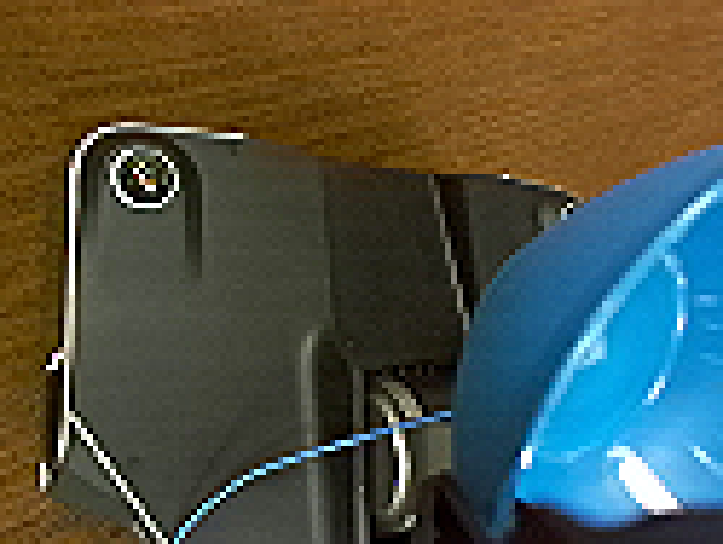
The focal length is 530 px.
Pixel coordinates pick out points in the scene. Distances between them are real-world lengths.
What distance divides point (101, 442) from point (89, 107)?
1.710ft

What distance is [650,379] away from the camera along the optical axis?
173 millimetres

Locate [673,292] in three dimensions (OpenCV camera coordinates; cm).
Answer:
(11.3, 0.7, 18.8)

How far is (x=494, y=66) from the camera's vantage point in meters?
0.989

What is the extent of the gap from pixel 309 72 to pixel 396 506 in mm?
691

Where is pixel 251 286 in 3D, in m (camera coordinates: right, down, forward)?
(-0.101, 0.013, 0.486)

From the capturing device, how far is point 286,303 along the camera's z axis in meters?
0.494

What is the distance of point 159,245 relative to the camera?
463 mm

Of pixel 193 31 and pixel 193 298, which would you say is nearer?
pixel 193 298

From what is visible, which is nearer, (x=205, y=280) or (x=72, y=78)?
(x=205, y=280)

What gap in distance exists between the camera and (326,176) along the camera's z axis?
2.018 feet

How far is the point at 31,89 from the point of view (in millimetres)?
713

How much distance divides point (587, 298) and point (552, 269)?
23mm

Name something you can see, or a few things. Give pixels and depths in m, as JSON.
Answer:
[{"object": "blue bowl", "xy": [696, 332], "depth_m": 0.193}]

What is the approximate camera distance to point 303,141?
85.6 cm

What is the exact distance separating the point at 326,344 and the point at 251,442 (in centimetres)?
10.8

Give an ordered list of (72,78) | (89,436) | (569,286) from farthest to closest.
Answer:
(72,78) → (89,436) → (569,286)

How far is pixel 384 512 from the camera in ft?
1.388
